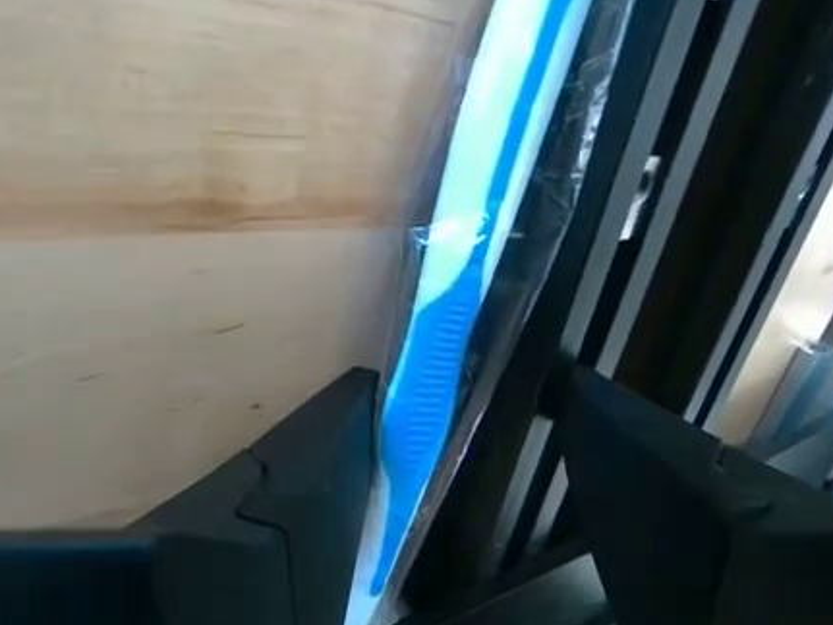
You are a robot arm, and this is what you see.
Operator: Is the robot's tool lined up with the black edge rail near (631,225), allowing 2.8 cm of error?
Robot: no
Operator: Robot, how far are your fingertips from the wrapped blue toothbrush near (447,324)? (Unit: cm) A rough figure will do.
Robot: 2 cm
